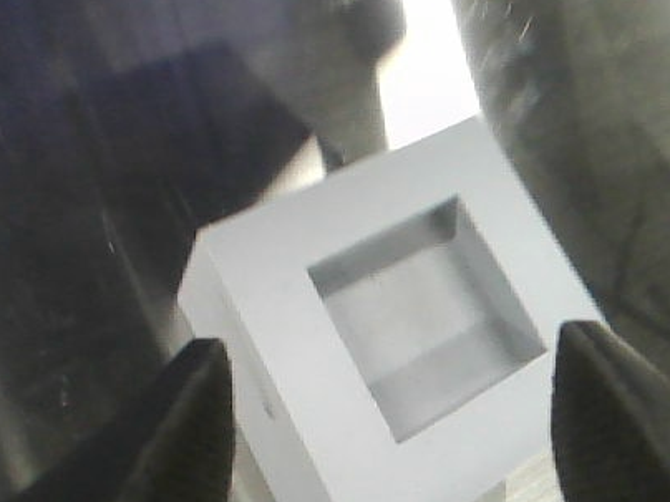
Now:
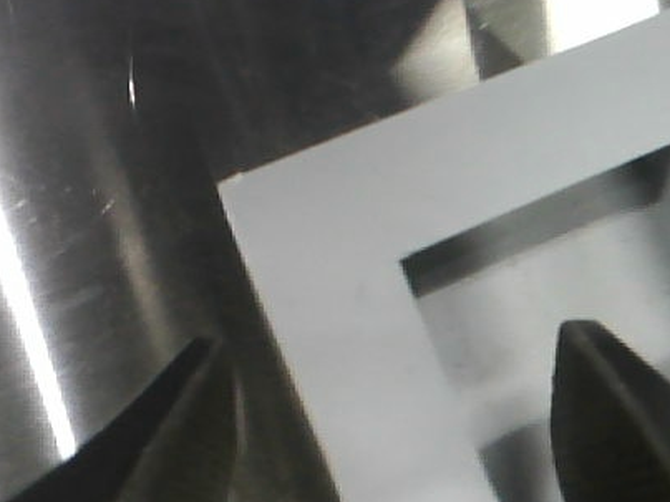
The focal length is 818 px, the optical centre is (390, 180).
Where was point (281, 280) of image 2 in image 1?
[237, 287]
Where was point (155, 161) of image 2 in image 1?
[121, 264]
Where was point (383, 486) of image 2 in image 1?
[307, 399]
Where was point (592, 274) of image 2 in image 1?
[420, 282]
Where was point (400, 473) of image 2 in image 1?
[316, 390]
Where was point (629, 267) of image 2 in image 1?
[441, 277]
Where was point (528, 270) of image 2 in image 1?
[382, 283]
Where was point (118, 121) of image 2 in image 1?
[94, 238]
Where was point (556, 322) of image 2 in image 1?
[402, 311]
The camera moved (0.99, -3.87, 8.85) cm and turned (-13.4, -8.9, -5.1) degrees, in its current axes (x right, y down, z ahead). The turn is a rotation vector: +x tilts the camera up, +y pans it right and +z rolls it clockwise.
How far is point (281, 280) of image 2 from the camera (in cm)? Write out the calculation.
Same point in image 1: (237, 287)
Lens distortion: small
Corrected for the turn = (237, 287) rotated by (13.4, 8.9, 5.1) degrees = (366, 86)
Parallax in y = 86 - 280 = -194 px
Pixels from centre = 86 - 180 = -94 px
Depth = (focal length · move down - pixels from centre · move ahead) / parallax = (818 · (-3.87) - (-94) · 8.85) / (-194) = (-3165.66 - (-831.9)) / (-194) = -2333.76 / (-194) = 12.0 cm
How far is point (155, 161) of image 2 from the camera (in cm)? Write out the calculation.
Same point in image 1: (121, 264)
Lens distortion: small
Corrected for the turn = (121, 264) rotated by (13.4, 8.9, 5.1) degrees = (257, 54)
Parallax in y = 54 - 161 = -107 px
Pixels from centre = 54 - 180 = -126 px
Depth = (focal length · move down - pixels from centre · move ahead) / parallax = (818 · (-3.87) - (-126) · 8.85) / (-107) = (-3165.66 - (-1115.1)) / (-107) = -2050.56 / (-107) = 19.2 cm
